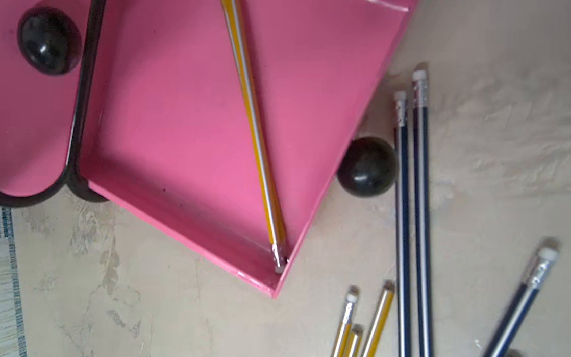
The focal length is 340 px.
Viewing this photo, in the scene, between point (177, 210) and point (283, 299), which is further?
point (283, 299)

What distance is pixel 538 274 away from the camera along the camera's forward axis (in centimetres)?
20.5

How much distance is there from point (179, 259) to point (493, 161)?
25.8cm

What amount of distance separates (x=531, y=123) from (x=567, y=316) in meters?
0.092

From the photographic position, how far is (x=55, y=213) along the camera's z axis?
1.532ft

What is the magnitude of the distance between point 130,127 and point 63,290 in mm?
362

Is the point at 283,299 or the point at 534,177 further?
the point at 283,299

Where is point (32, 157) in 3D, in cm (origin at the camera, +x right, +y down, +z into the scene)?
(-15.6, -1.3, 18.6)

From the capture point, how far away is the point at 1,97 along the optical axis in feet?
0.533

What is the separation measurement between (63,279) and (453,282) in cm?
50.0

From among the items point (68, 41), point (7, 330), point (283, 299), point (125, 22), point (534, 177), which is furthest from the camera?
point (7, 330)

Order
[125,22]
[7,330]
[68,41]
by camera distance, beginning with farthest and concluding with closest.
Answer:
[7,330] > [125,22] > [68,41]

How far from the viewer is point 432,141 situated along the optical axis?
231 millimetres

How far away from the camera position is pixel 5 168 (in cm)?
17.5

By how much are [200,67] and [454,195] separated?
0.568ft

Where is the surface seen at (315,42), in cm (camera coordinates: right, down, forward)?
(1.4, -7.4, 22.4)

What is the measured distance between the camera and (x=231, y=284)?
0.302 m

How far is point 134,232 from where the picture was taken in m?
0.370

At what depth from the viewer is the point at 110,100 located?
252mm

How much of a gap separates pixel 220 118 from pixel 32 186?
132mm

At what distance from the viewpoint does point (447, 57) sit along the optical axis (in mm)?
229

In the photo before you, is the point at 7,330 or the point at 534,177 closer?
the point at 534,177

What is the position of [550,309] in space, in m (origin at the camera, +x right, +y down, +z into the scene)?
(0.130, 0.064, 0.206)
